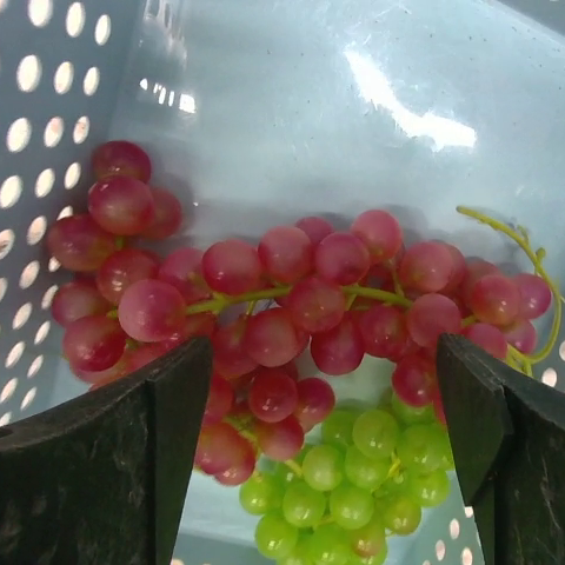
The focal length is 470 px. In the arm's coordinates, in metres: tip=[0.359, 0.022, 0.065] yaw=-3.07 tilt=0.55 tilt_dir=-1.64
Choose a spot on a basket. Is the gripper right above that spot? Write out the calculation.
Basket: at (560, 117)
Going straight down, the gripper lands at: (322, 333)
Gap right in the picture ~ 0.093 m
Gap up in the picture ~ 0.069 m
Picture right, in the arm's axes = (cos(yaw), sin(yaw)) = (cos(-3.07), sin(-3.07)) = (-0.997, -0.072)
Picture up, in the arm's axes = (-sin(yaw), cos(yaw)) = (0.072, -0.997)
Move = gap right * picture right + gap up * picture up = 0.093 * (-0.997, -0.072) + 0.069 * (0.072, -0.997) = (-0.088, -0.075) m
New position = tip + move = (0.359, 0.022) + (-0.088, -0.075) = (0.271, -0.053) m
Length of the move = sqrt((-0.088)**2 + (-0.075)**2) = 0.116 m
Lined up (within 0.02 m)? 0.116 >= 0.02, so no
